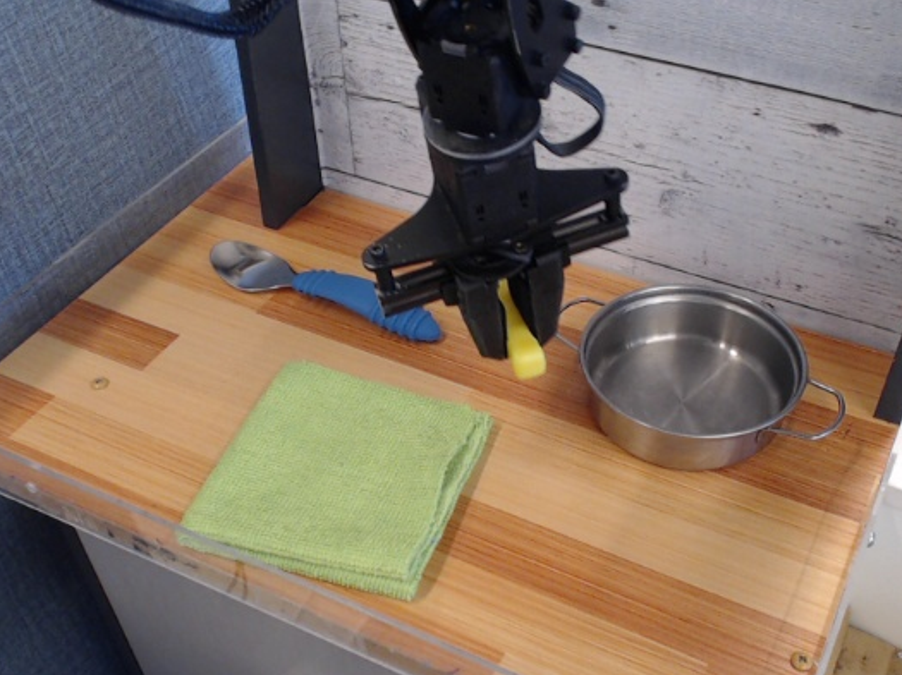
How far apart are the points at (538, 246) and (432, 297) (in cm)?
4.5
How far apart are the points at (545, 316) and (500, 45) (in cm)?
12.6
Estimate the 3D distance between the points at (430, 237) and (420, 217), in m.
0.012
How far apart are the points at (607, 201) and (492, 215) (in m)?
0.053
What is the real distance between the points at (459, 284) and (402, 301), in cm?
2.3
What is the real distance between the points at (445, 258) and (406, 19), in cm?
9.3
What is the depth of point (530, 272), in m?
0.394
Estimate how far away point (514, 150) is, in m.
0.336
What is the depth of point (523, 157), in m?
0.351
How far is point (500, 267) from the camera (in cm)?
39.6
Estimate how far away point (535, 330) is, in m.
0.427
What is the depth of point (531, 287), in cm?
40.5
